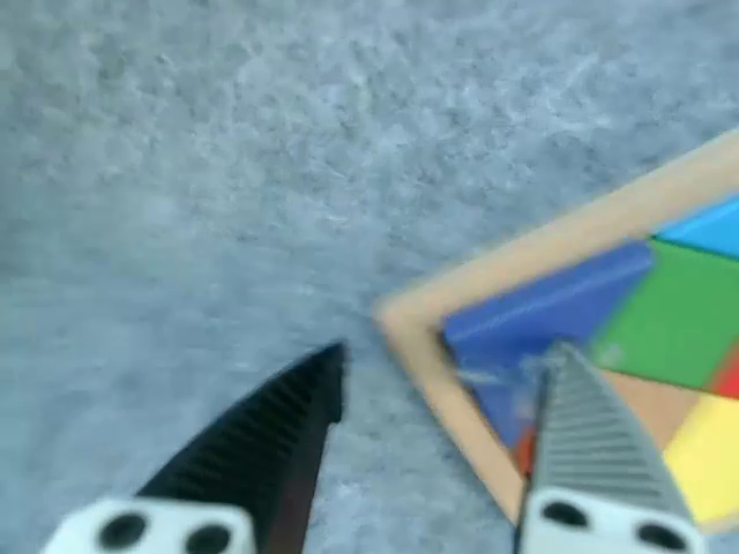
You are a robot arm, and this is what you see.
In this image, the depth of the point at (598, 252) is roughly 114 mm.
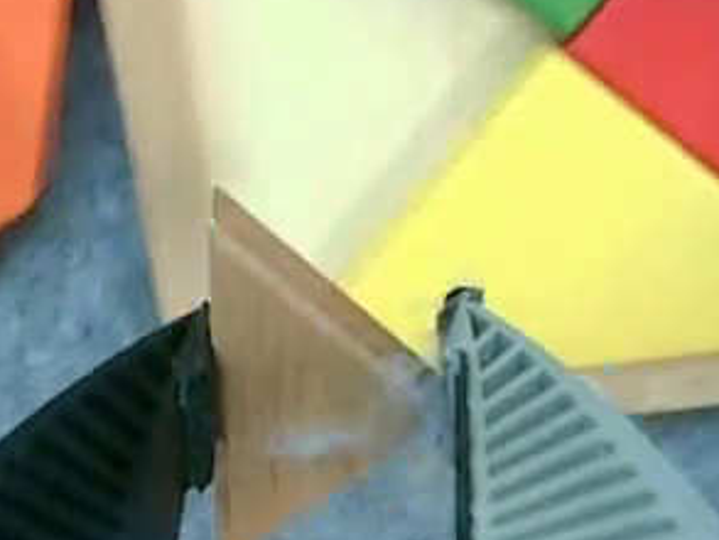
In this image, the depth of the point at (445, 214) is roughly 158 mm.
